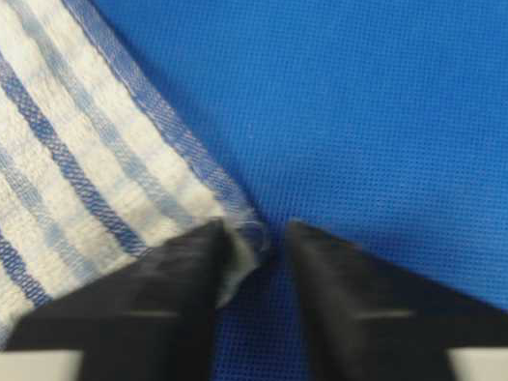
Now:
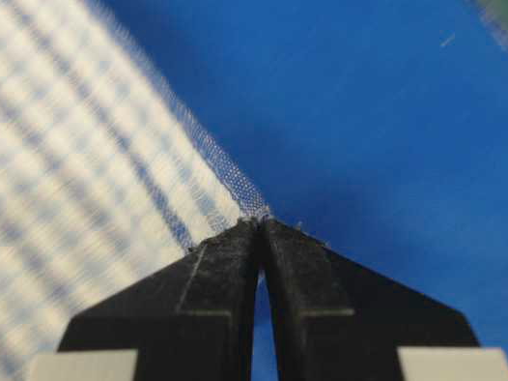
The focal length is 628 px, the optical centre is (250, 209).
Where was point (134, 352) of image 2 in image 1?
on the gripper
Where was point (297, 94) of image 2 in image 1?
[263, 34]
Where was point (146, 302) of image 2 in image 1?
on the gripper
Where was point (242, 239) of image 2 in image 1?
on the gripper
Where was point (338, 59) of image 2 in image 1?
out of view
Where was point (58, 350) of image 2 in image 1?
on the gripper
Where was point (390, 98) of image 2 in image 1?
[382, 39]
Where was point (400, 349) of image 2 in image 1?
on the gripper
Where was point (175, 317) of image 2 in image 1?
on the gripper
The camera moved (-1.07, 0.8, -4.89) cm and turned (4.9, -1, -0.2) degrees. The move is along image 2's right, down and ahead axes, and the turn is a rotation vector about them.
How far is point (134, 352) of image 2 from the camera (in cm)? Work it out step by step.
Match in image 1: it moves with the camera, so can't triangulate
Estimated depth ≈ 7.8 cm
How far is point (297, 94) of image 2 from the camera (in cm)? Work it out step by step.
Match in image 1: (263, 34)
Lens distortion: small
Without the rotation = (263, 34) rotated by (-4.9, 1, 0.2) degrees = (274, 91)
Disparity in x = 274 - 297 = -23 px
Pixels from centre = 274 - 250 = 24 px
Depth = (focal length * move right - pixels from centre * move ahead) / disparity = (628 * (-1.07) - 24 * (-4.89)) / (-23) = (-671.96 - (-117.36)) / (-23) = -554.6 / (-23) = 24.1 cm
